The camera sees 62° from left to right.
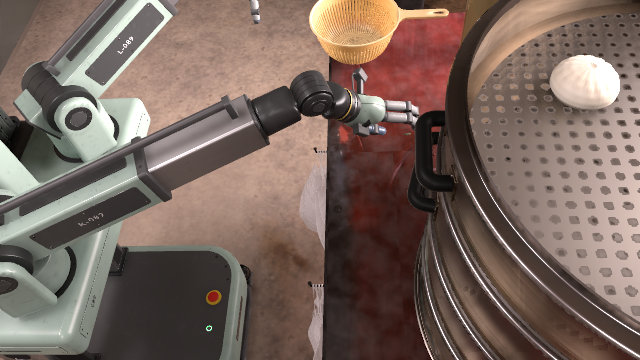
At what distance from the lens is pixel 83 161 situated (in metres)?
1.172

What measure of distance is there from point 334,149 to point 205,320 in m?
0.753

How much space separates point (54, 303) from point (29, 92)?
1.413 feet

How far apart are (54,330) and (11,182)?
0.303 metres

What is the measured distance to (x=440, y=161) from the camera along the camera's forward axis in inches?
27.17

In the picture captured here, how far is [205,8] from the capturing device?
9.572ft

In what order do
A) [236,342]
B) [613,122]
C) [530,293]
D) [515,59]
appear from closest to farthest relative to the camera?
[530,293] < [613,122] < [515,59] < [236,342]

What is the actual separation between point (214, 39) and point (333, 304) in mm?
2100

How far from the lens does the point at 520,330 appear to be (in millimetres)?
560

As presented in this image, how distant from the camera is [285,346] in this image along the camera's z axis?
1.813 metres

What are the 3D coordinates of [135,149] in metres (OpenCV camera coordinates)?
(-0.294, -0.049, 0.850)

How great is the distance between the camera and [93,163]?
850 mm

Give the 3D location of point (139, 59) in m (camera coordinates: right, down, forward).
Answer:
(-0.919, -0.613, 2.718)

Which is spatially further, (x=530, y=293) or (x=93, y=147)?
(x=93, y=147)

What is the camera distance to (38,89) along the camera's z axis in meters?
1.062

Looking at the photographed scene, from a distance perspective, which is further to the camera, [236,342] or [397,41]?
[236,342]

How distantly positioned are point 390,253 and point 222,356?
0.761m

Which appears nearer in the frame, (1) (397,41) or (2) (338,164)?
(2) (338,164)

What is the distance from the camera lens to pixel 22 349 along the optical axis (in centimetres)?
97.7

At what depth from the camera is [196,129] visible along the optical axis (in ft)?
2.887

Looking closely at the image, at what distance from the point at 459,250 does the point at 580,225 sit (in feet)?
0.443

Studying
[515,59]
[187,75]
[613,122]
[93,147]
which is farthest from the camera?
[187,75]

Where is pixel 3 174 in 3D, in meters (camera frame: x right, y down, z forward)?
(-0.600, -0.010, 1.013)
